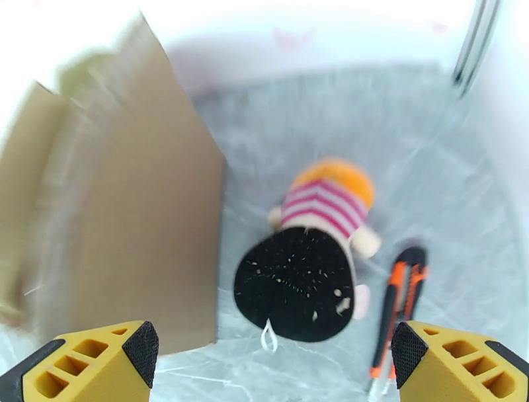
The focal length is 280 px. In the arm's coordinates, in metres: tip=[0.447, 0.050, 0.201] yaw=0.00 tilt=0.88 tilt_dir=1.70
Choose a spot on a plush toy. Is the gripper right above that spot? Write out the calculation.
Plush toy: pixel (296, 287)
Where the gripper would land: (299, 326)
Offset right in the picture ≈ -0.002 m
Offset up in the picture ≈ 0.029 m
Picture right, in the arm's axes = (cos(yaw), sin(yaw)) = (cos(0.00), sin(0.00)) = (1.000, 0.000)
Picture up, in the arm's axes = (-sin(yaw), cos(yaw)) = (0.000, 1.000)
Move = offset right × picture right + offset up × picture up = -0.002 × (1.000, 0.000) + 0.029 × (0.000, 1.000) = (-0.002, 0.029) m
New position = tip + move = (0.447, 0.050) + (-0.002, 0.029) = (0.445, 0.079) m
Distance to move = √((-0.002)² + 0.029²) = 0.029 m
Lined up (within 0.02 m)? 0.029 ≥ 0.02, so no
